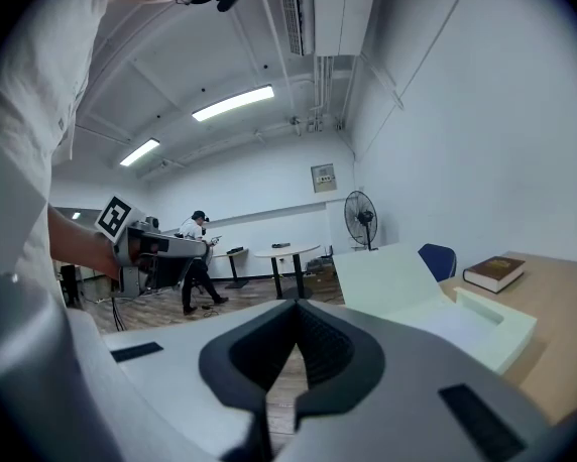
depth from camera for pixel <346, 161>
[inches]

109.4 in.

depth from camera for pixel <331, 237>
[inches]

115.5 in.

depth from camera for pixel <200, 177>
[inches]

129.4 in.

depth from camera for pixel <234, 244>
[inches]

128.3 in.

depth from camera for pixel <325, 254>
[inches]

117.2 in.

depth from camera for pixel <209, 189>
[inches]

128.6 in.

